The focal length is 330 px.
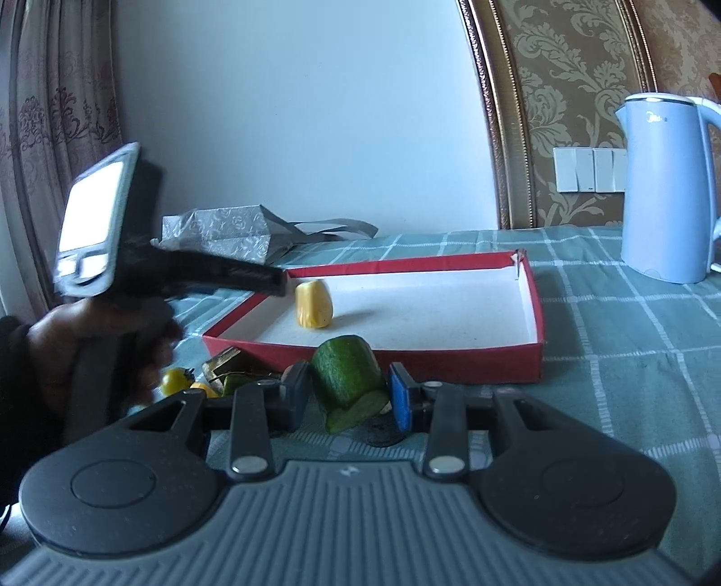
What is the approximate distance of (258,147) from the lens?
0.858 metres

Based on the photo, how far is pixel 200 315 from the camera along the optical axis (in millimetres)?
466

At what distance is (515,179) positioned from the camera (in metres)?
0.572

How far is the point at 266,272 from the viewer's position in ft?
0.709

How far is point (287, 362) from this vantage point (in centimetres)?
28.3

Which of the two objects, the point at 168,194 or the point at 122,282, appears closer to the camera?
the point at 122,282

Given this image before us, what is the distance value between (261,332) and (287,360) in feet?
0.345

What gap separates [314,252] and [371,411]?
21.04 inches

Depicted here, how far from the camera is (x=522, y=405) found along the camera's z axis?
0.251 ft

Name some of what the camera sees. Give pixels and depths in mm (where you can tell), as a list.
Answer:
- green cucumber chunk (347,381): 122 mm
- blue kettle (663,189)

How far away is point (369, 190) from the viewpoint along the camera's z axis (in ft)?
2.585

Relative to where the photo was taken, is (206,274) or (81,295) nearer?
(81,295)

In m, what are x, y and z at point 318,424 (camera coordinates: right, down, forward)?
(-0.021, 0.100, 0.228)

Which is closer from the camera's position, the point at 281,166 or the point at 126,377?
the point at 126,377

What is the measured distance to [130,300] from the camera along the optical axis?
0.515 feet

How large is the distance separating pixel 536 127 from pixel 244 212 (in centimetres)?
58.3

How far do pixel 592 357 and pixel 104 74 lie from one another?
1619 millimetres

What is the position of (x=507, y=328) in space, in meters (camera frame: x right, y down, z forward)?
(0.145, 0.038, 0.282)
